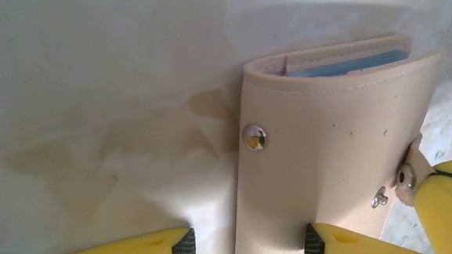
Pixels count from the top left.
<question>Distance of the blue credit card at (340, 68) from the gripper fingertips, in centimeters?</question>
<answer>5.8 cm</answer>
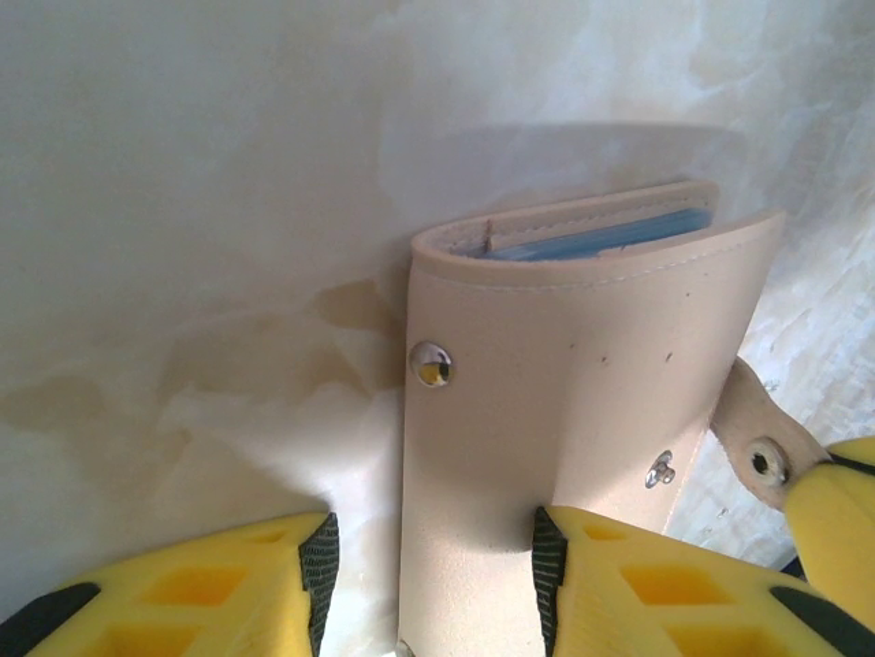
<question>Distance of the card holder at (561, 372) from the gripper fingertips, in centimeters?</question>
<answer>3.9 cm</answer>
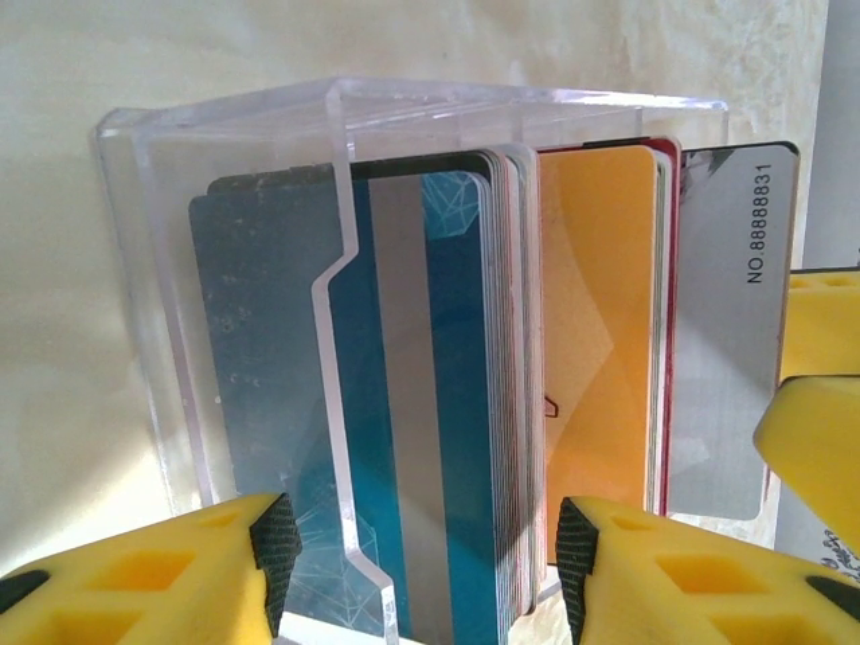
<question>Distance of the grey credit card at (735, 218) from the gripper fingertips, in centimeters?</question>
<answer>9.4 cm</answer>
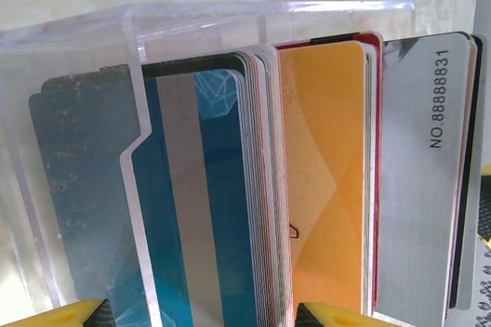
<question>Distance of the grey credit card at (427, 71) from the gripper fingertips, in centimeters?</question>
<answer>9.4 cm</answer>
